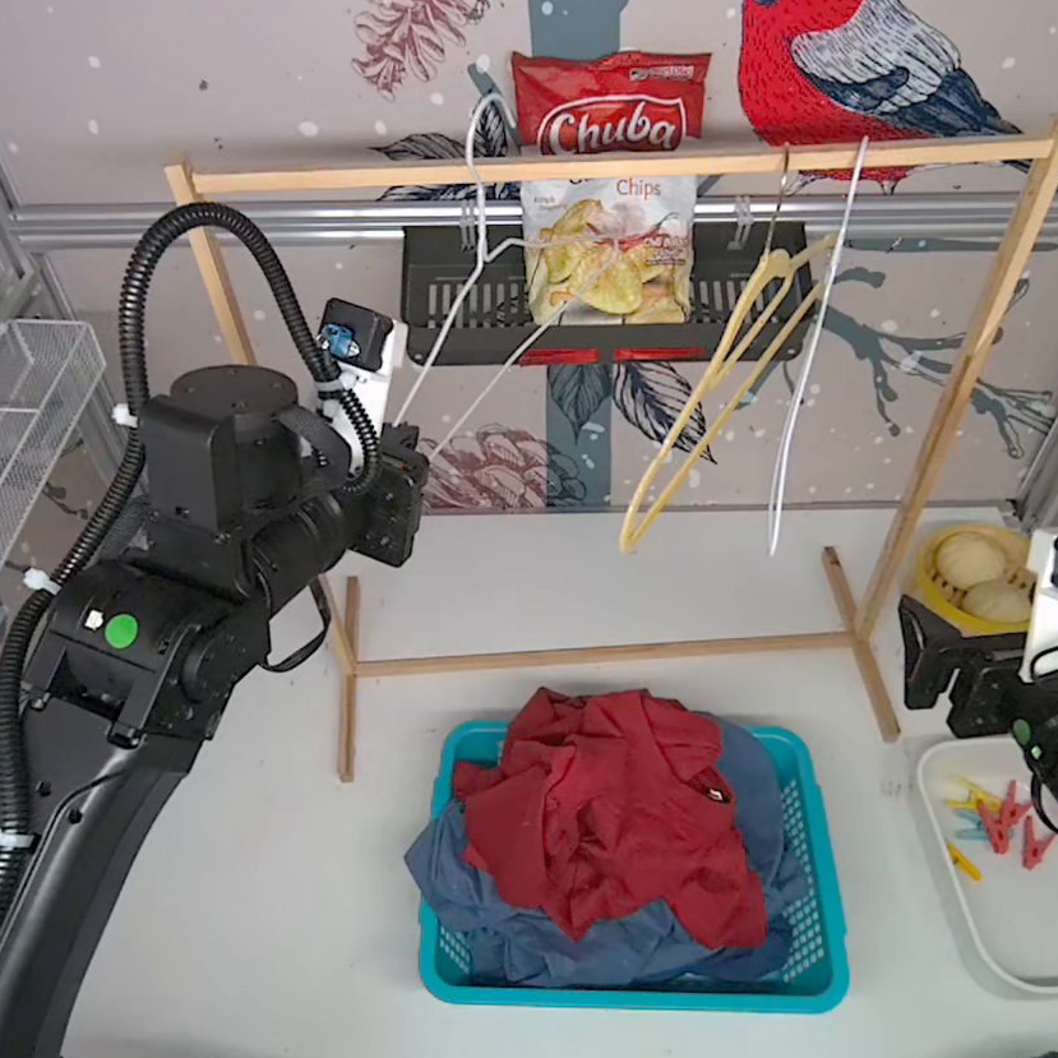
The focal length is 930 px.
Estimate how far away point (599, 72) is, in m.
0.859
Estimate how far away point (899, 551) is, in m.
0.956
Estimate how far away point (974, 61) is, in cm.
87.1
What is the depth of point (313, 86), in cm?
87.8
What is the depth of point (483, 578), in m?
1.175
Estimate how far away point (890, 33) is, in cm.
85.4
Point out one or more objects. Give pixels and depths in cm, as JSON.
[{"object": "slate blue t-shirt", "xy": [503, 933], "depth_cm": 80.0}, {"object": "yellow plastic hanger", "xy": [645, 526], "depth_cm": 71.0}, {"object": "dark red t-shirt", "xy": [594, 802], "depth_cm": 69.8}, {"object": "teal plastic basket", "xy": [818, 965], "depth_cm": 78.2}, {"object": "red Chuba snack bag", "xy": [619, 102], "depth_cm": 85.9}]
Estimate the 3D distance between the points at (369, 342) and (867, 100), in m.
0.668
